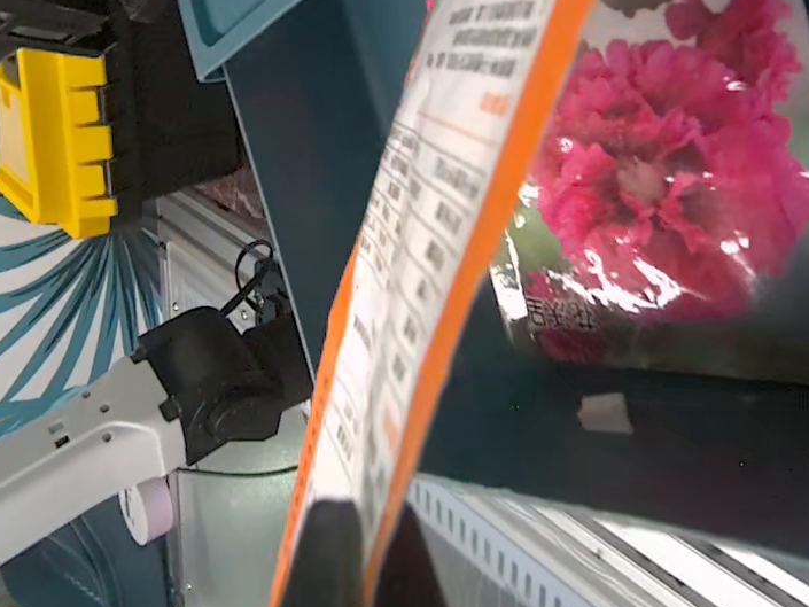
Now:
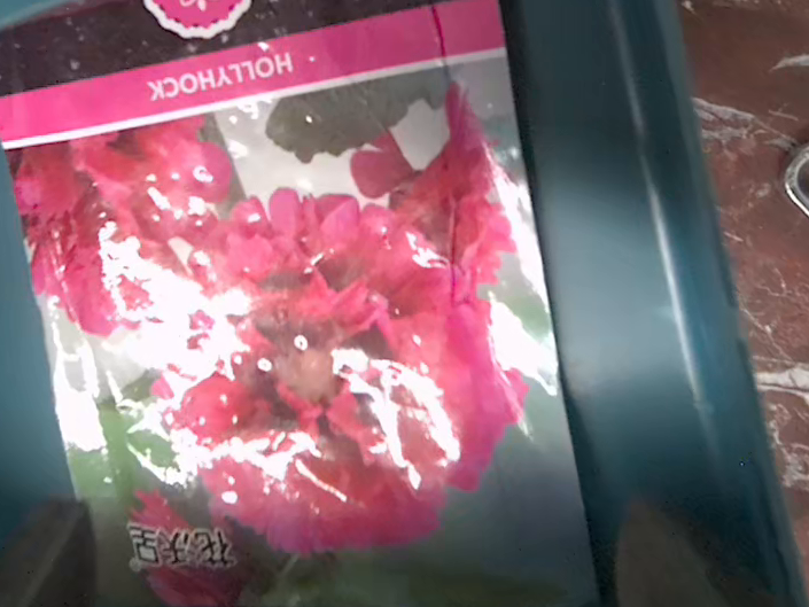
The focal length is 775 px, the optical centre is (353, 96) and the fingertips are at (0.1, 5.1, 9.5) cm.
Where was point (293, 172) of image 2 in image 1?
[622, 26]
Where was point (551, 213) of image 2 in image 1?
out of view
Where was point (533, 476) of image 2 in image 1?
out of view
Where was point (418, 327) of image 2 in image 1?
[725, 140]
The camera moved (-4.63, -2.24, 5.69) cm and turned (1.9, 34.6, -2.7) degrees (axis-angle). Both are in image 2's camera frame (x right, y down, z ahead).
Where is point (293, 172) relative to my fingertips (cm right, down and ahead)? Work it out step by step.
In image 1: (622, 26)
Lens distortion: small
Corrected for the turn = (622, 26) rotated by (-1.9, -34.6, 2.7) degrees = (141, 55)
Shift in x = 141 - 293 = -152 px
Pixels from centre = 141 - 353 = -212 px
Depth = (focal length * move right - pixels from centre * move ahead) / shift = (775 * (-4.63) - (-212) * 5.69) / (-152) = (-3588.25 - (-1206.28)) / (-152) = -2381.97 / (-152) = 15.7 cm
Right of the camera = (x - centre x) * depth / focal length = (293 - 353) * 15.7 / 775 = -1.2 cm
Down from the camera = (y - centre y) * depth / focal length = (172 - 96) * 15.7 / 775 = 1.5 cm
From the fingertips = (right, down, depth) - fingertips = (-1.2, 1.5, 15.7) - (0.1, 5.1, 9.5) = (-1.3, -3.6, 6.2) cm
If I closed now, would that point be between the fingertips? no
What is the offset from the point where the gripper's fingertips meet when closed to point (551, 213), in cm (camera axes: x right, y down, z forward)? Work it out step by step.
In image 1: out of view, so can't triangulate
Depth by eye ~ 14.9 cm
Right of the camera = (x - centre x) * depth / focal length = (551 - 353) * 14.9 / 775 = 3.8 cm
Down from the camera = (y - centre y) * depth / focal length = (213 - 96) * 14.9 / 775 = 2.2 cm
From the fingertips = (right, down, depth) - fingertips = (3.8, 2.2, 14.9) - (0.1, 5.1, 9.5) = (3.7, -2.9, 5.4) cm
If I closed now, would that point be between the fingertips? no
